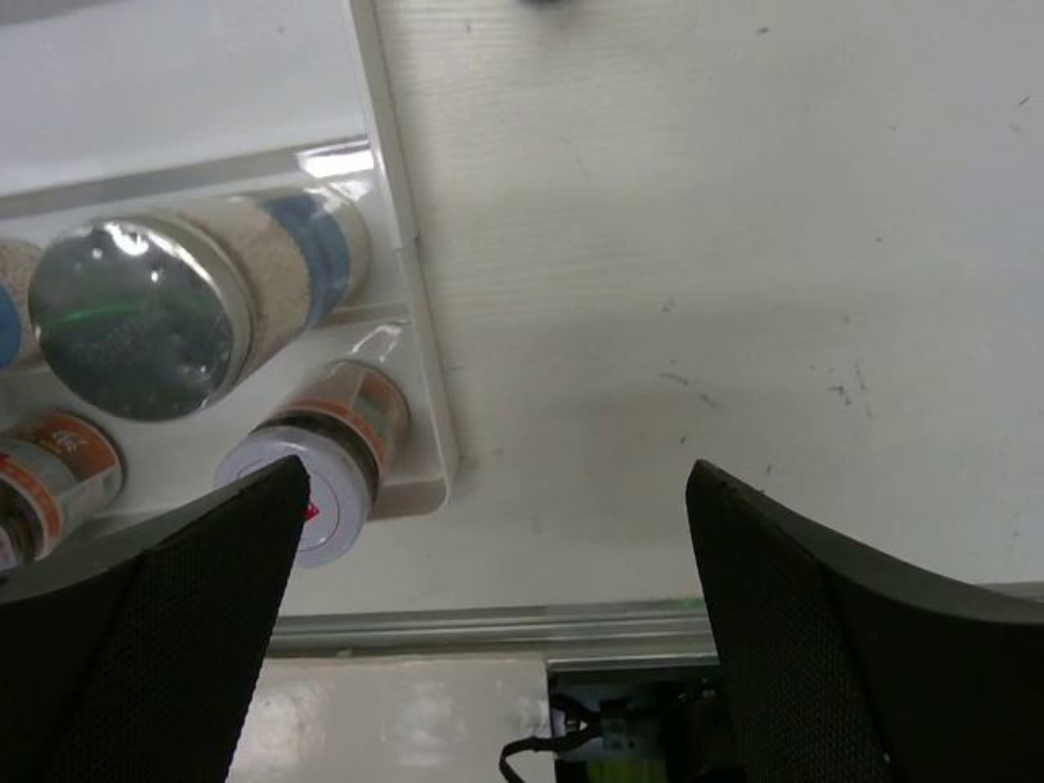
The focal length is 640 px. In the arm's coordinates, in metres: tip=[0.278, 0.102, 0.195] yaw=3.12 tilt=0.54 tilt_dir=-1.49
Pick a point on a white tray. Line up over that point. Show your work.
White tray: pixel (382, 330)
Where the gripper would land: (534, 309)
Gap right in the picture ≈ -0.077 m
Gap up in the picture ≈ -0.011 m
Picture right, in the arm's axes = (cos(yaw), sin(yaw)) = (cos(3.12), sin(3.12)) = (-1.000, 0.022)
Picture up, in the arm's axes = (-sin(yaw), cos(yaw)) = (-0.022, -1.000)
Move = gap right × picture right + gap up × picture up = -0.077 × (-1.000, 0.022) + (-0.011) × (-0.022, -1.000) = (0.077, 0.009) m
Goal = tip + move = (0.278, 0.102) + (0.077, 0.009) = (0.355, 0.111) m
Distance to move = √(0.077² + 0.009²) = 0.078 m
Already lined up (within 0.02 m)? 0.078 ≥ 0.02, so no
